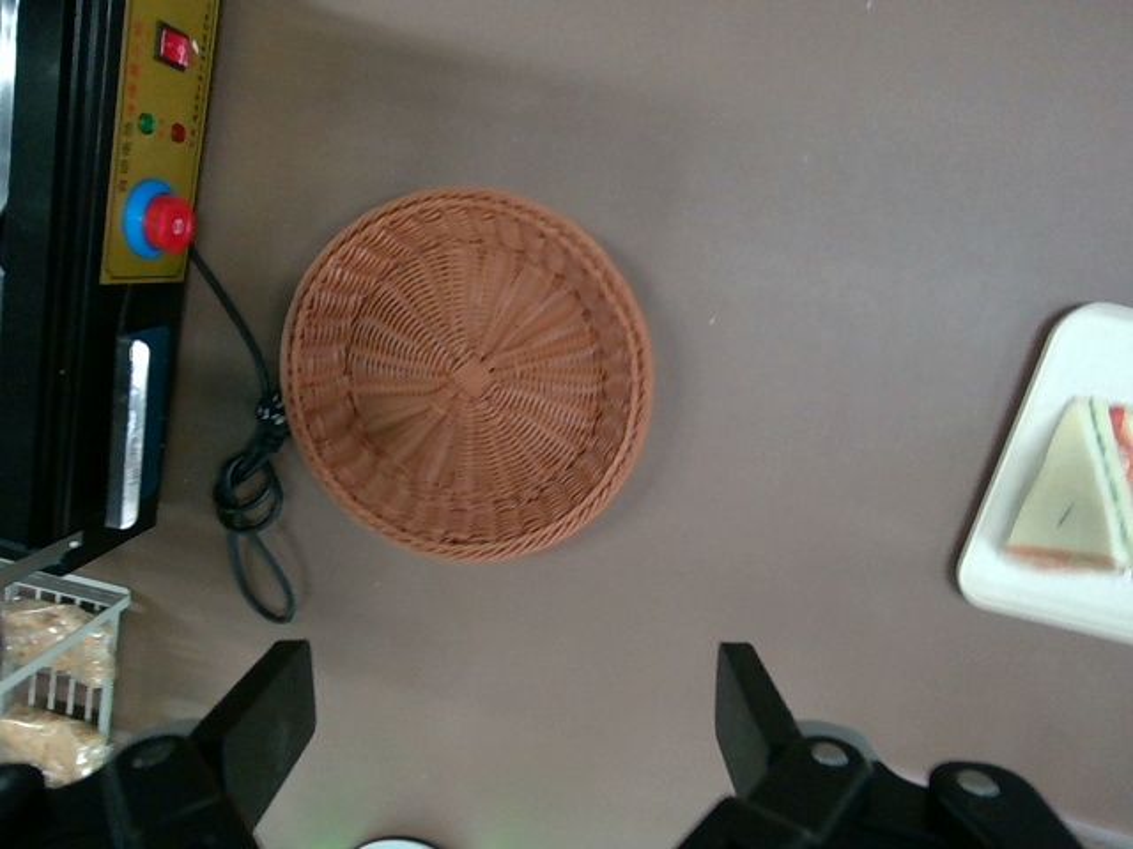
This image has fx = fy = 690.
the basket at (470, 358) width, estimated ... 0.29m
